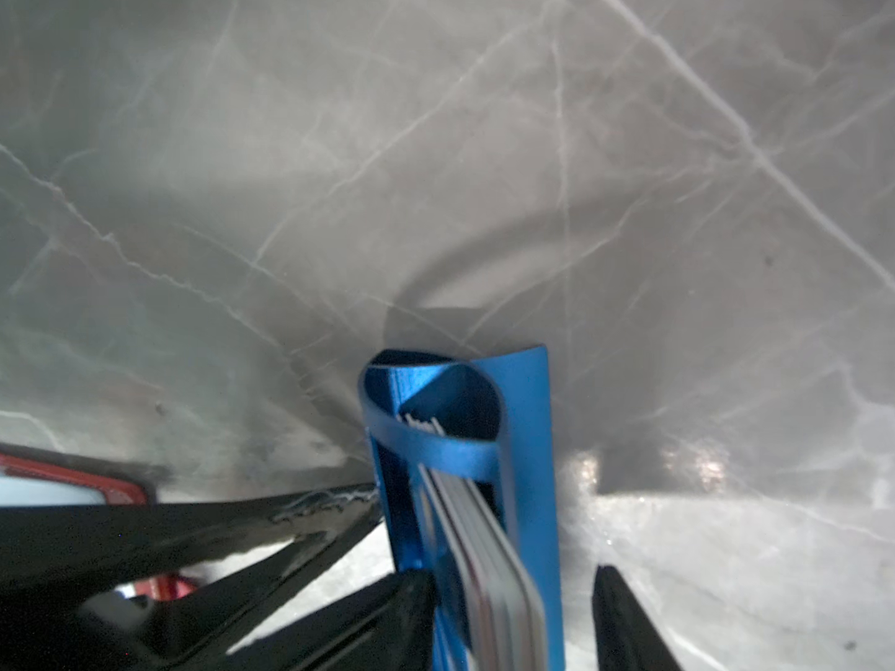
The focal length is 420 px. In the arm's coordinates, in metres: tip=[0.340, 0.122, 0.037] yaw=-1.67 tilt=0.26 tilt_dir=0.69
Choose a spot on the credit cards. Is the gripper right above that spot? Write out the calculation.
Credit cards: pixel (495, 609)
Going straight down, the gripper lands at: (505, 591)
Error right in the image ≈ 0.002 m
Error up in the image ≈ 0.017 m (measured in the arm's xy plane; from this camera angle, the point appears below the landing spot)
Image right, in the arm's axes = (cos(yaw), sin(yaw)) = (cos(-1.67), sin(-1.67)) = (-0.099, -0.995)
Image up, in the arm's axes = (-sin(yaw), cos(yaw)) = (0.995, -0.099)
Move = error right × image right + error up × image up = 0.002 × (-0.099, -0.995) + 0.017 × (0.995, -0.099) = (0.017, -0.004) m
New position = tip + move = (0.340, 0.122) + (0.017, -0.004) = (0.357, 0.118) m
Distance to move = √(0.017² + (-0.004)²) = 0.017 m
Lined up (within 0.02 m)? 0.017 < 0.02, so yes
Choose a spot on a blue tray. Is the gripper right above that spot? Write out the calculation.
Blue tray: pixel (528, 428)
Going straight down, the gripper lands at: (505, 591)
Error right in the image ≈ 0.001 m
Error up in the image ≈ 0.028 m
Image right, in the arm's axes = (cos(yaw), sin(yaw)) = (cos(-1.67), sin(-1.67)) = (-0.099, -0.995)
Image up, in the arm's axes = (-sin(yaw), cos(yaw)) = (0.995, -0.099)
Move = error right × image right + error up × image up = 0.001 × (-0.099, -0.995) + 0.028 × (0.995, -0.099) = (0.028, -0.004) m
New position = tip + move = (0.340, 0.122) + (0.028, -0.004) = (0.368, 0.118) m
Distance to move = √(0.028² + (-0.004)²) = 0.028 m
Lined up (within 0.02 m)? 0.028 ≥ 0.02, so no
